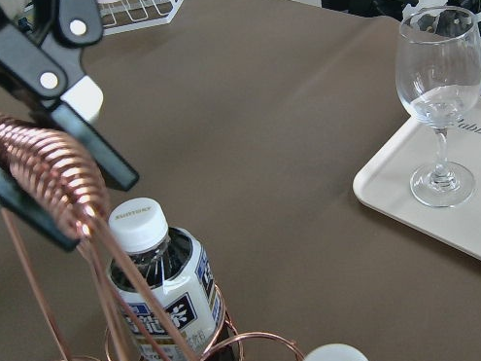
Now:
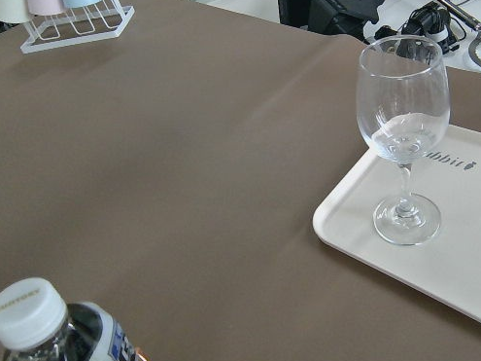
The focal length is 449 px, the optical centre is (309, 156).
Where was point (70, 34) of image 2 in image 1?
[126, 21]
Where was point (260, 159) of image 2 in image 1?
[304, 131]
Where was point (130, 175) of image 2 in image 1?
[185, 146]
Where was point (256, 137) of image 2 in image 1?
[299, 112]
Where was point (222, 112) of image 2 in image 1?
[267, 90]
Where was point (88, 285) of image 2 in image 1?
hidden
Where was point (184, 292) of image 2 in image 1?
[236, 246]
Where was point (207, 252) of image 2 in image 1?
[256, 213]
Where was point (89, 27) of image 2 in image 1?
[143, 14]
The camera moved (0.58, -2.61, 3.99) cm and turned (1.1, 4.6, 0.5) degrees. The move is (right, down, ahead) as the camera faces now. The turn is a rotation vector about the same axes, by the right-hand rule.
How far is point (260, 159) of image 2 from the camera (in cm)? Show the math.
Same point in image 1: (304, 131)
Lens distortion: small
Without the rotation = (304, 131) rotated by (-1.1, -4.6, -0.5) degrees = (268, 140)
Disparity in y = 140 - 159 = -19 px
Pixels from centre = 140 - 156 = -16 px
Depth = (focal length * move down - pixels from centre * move ahead) / disparity = (449 * (-2.61) - (-16) * 3.99) / (-19) = (-1171.89 - (-63.84)) / (-19) = -1108.05 / (-19) = 58.3 cm
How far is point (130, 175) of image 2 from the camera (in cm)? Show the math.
Same point in image 1: (185, 146)
Lens distortion: small
Without the rotation = (185, 146) rotated by (-1.1, -4.6, -0.5) degrees = (145, 156)
Disparity in y = 156 - 175 = -19 px
Pixels from centre = 156 - 156 = 0 px
Depth = (focal length * move down - pixels from centre * move ahead) / disparity = (449 * (-2.61) - 0 * 3.99) / (-19) = (-1171.89 - 0) / (-19) = -1171.89 / (-19) = 61.7 cm
